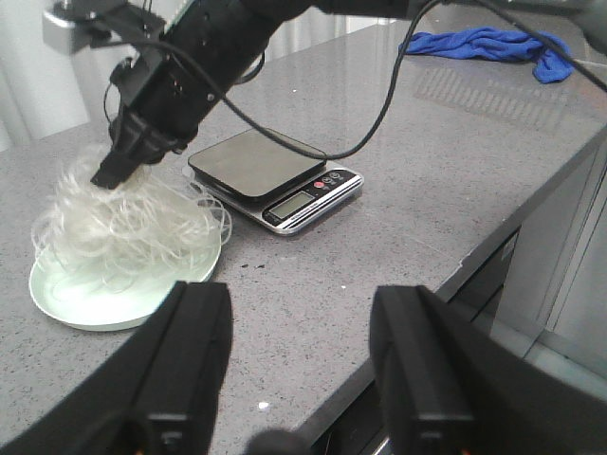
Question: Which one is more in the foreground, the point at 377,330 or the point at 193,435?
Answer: Should be the point at 193,435.

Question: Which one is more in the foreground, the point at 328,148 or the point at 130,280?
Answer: Should be the point at 130,280.

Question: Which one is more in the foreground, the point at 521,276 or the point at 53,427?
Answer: Should be the point at 53,427.

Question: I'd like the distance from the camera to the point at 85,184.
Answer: Around 15.8 inches.

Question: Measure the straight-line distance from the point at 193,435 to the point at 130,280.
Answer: approx 16.3 inches

